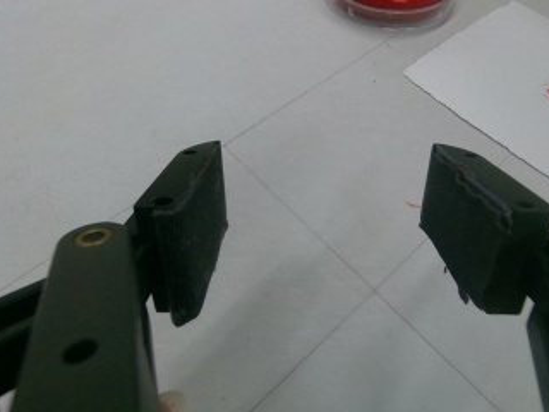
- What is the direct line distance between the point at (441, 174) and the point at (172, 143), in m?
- Around 0.122 meters.
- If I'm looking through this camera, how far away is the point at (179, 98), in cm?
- Somewhere near 19.1 centimeters.
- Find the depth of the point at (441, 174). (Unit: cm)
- Looks like 9.7 centimeters.
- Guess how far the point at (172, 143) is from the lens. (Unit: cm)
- Around 17.6 centimeters.
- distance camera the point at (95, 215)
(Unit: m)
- Close to 0.157 meters.
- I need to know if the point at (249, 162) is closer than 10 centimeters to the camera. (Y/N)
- N
